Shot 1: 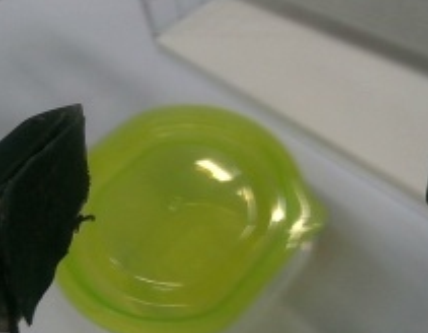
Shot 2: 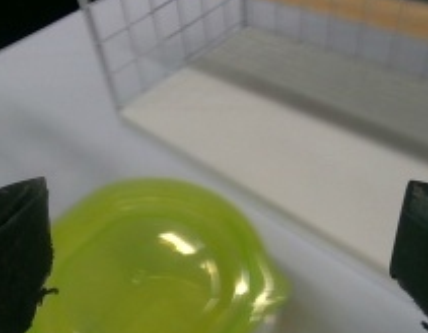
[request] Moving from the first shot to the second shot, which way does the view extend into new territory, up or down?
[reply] up
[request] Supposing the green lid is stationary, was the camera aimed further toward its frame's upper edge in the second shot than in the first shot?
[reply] yes
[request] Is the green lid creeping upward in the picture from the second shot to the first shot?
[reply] yes
